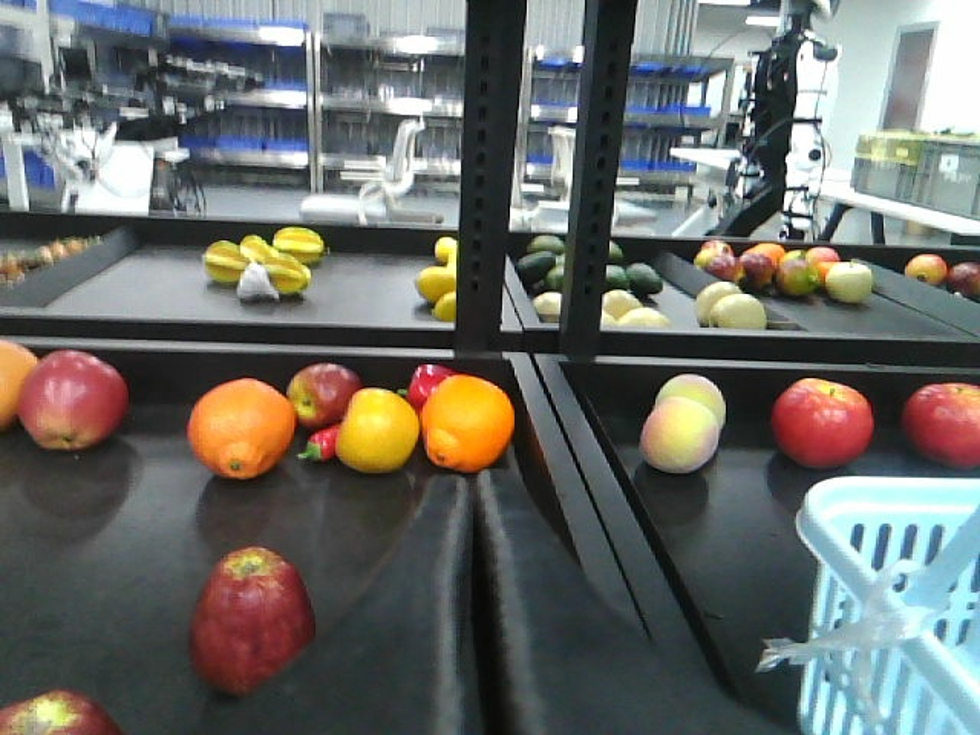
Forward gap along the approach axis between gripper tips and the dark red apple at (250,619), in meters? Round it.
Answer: 0.25 meters along the approach axis.
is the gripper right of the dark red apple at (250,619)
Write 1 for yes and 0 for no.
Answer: 1
